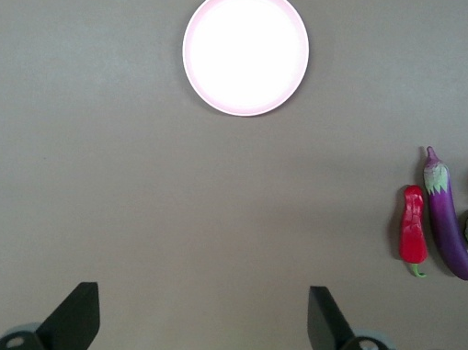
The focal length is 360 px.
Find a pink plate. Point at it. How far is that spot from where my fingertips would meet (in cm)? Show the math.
Where the fingertips would meet: pixel (203, 306), depth ≈ 16.4 cm
Pink plate: pixel (188, 50), depth ≈ 56.6 cm
Forward = object depth − fingertip depth = 56.6 − 16.4 = 40.2 cm
Right of the fingertips ≈ -5.1 cm
Down from the fingertips ≈ -25.7 cm
Distance = √(forward² + right² + down²) = √(40.2² + (-5.1)² + (-25.7)²) = 48.0 cm
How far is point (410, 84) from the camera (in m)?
0.588
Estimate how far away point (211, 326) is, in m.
0.674
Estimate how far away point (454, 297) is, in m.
0.654
